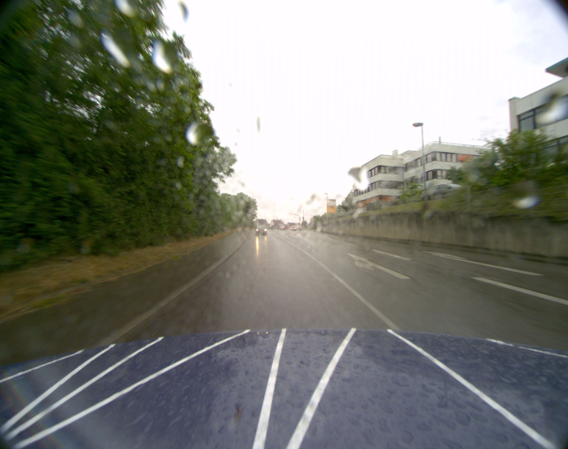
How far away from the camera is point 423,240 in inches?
522

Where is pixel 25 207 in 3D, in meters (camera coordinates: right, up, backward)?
(-5.45, 0.36, -4.36)

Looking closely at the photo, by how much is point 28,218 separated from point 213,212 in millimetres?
16762

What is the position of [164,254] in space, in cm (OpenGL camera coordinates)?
(-516, -131, -888)

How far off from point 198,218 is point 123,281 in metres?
10.0

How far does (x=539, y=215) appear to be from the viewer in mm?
7528

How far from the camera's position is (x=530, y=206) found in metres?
7.64

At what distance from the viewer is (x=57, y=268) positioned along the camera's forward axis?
5083 mm

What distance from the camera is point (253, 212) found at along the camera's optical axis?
6647cm

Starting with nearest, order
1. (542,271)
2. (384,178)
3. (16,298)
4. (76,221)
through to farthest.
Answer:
(16,298) → (76,221) → (542,271) → (384,178)

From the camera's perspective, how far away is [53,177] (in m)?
4.82

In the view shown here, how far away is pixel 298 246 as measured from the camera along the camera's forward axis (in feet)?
48.6

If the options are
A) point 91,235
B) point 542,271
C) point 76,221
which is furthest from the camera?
point 542,271

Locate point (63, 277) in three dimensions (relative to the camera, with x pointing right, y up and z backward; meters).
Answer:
(-5.25, -1.26, -4.91)

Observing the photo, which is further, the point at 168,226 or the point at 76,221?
the point at 168,226

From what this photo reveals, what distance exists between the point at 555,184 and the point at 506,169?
2.16 m

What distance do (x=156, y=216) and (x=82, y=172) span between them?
317 centimetres

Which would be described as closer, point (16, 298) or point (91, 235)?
point (16, 298)

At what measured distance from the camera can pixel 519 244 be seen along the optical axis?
7838mm

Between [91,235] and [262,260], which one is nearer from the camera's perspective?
[91,235]

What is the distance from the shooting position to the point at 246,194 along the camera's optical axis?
56674 millimetres

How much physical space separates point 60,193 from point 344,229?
92.3 feet

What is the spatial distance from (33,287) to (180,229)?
8157 mm
